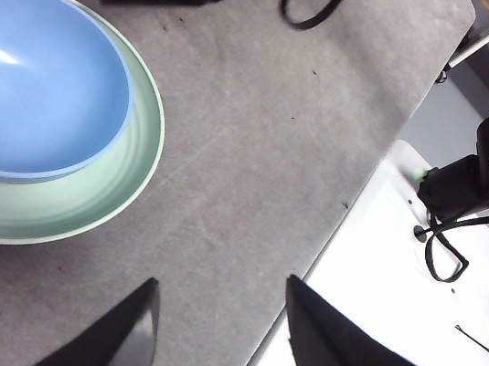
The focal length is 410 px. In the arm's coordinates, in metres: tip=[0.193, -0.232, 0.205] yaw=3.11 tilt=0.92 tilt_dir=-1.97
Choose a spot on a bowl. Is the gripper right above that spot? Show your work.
Bowl: pixel (17, 74)
Spot straight below the gripper: (106, 355)
Gap right in the image ≈ -0.088 m
Gap up in the image ≈ 0.168 m
Image right, in the arm's axes = (cos(yaw), sin(yaw)) = (cos(3.11), sin(3.11)) = (-1.000, 0.032)
Image up, in the arm's axes = (-sin(yaw), cos(yaw)) = (-0.032, -1.000)
Move = gap right × image right + gap up × image up = -0.088 × (-1.000, 0.032) + 0.168 × (-0.032, -1.000) = (0.083, -0.171) m
Goal = tip + move = (0.193, -0.232) + (0.083, -0.171) = (0.276, -0.403) m
Distance to move = √(0.083² + (-0.171)²) = 0.190 m
Lined up (within 0.02 m)? 0.190 ≥ 0.02, so no
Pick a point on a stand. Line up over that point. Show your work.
Stand: pixel (460, 190)
Spot straight below the gripper: (106, 355)
Gap right in the image ≈ 0.346 m
Gap up in the image ≈ 0.175 m
Image right, in the arm's axes = (cos(yaw), sin(yaw)) = (cos(3.11), sin(3.11)) = (-1.000, 0.032)
Image up, in the arm's axes = (-sin(yaw), cos(yaw)) = (-0.032, -1.000)
Move = gap right × image right + gap up × image up = 0.346 × (-1.000, 0.032) + 0.175 × (-0.032, -1.000) = (-0.352, -0.164) m
Goal = tip + move = (0.193, -0.232) + (-0.352, -0.164) = (-0.159, -0.396) m
Distance to move = √((-0.352)² + (-0.164)²) = 0.388 m
Lined up to begin with (within 0.02 m)? 0.388 ≥ 0.02, so no
